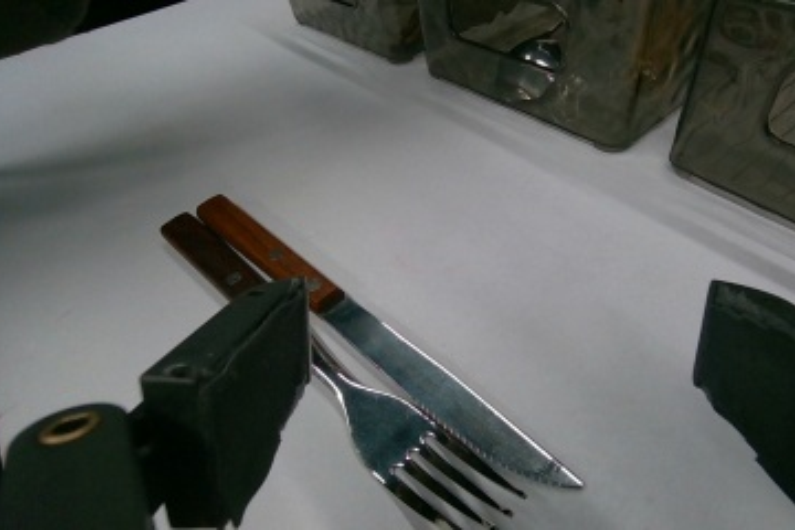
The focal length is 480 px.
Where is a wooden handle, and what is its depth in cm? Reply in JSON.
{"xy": [193, 239], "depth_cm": 21.1}
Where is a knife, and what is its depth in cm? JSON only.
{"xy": [440, 394], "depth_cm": 15.8}
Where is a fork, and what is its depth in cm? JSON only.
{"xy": [398, 436], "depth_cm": 15.0}
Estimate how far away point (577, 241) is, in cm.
19.8
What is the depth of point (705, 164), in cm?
20.3
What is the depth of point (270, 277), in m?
0.197
